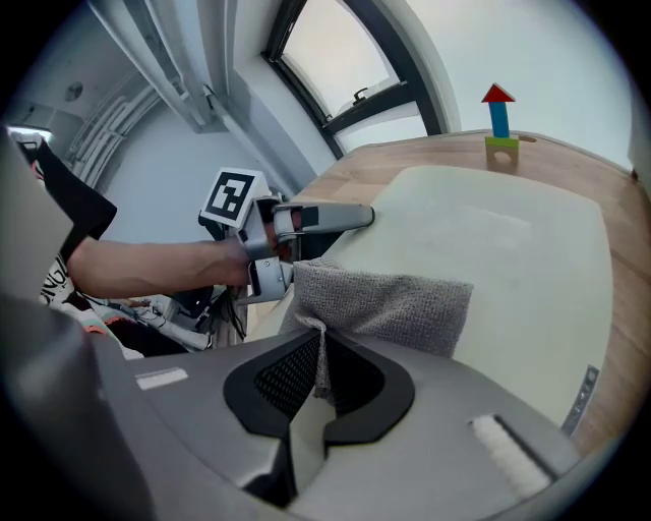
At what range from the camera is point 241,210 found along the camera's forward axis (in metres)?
0.134

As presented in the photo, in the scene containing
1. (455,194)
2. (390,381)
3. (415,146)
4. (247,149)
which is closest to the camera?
(390,381)

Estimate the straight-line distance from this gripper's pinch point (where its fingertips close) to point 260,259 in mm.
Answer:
91

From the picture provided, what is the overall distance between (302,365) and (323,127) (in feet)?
4.864

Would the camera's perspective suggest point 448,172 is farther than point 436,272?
Yes

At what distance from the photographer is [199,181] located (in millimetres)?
1528

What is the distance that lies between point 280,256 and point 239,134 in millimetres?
1928

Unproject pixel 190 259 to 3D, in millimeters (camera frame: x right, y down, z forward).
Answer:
(-145, 7, 133)

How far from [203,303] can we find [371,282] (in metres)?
2.458

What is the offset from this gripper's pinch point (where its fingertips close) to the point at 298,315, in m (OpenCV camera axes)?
(-0.014, -0.005, 0.006)

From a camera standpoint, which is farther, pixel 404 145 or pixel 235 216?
pixel 404 145

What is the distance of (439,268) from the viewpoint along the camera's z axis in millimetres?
91

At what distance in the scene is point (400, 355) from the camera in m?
0.065

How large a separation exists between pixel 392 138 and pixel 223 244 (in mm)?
1075

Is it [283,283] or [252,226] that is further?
[283,283]

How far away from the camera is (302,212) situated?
14.6 centimetres

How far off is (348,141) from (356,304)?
1369 mm

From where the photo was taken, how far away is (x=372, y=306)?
0.101 metres

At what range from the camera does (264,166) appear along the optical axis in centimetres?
154.6

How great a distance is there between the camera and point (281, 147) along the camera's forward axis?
1.305 metres

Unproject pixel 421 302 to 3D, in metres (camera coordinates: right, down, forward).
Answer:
(0.063, 0.032, 0.088)

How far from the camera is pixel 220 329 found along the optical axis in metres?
1.829

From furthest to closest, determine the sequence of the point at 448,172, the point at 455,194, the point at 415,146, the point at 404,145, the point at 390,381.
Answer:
1. the point at 404,145
2. the point at 415,146
3. the point at 448,172
4. the point at 455,194
5. the point at 390,381

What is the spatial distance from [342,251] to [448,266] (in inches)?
3.92

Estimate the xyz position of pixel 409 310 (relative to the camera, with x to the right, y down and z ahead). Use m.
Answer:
(0.055, 0.038, 0.090)

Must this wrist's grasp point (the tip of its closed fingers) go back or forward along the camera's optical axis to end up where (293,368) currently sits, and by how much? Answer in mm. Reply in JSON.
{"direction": "back", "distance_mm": 34}

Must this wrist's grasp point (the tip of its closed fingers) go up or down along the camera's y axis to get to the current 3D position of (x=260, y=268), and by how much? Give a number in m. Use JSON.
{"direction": "up", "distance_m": 0.038}
